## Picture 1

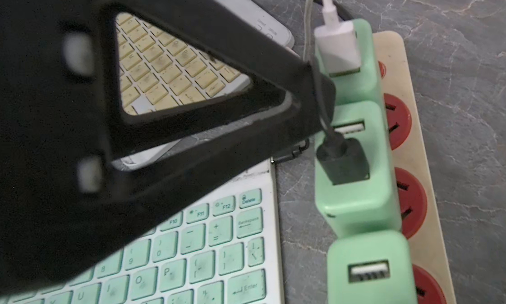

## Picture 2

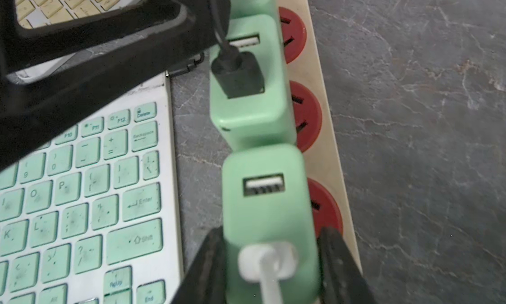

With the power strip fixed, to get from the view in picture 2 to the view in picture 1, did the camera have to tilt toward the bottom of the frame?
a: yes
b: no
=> b
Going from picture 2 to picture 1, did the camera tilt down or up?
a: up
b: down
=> a
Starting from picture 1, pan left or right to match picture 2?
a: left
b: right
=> b
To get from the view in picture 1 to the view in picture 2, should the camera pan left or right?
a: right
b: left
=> a
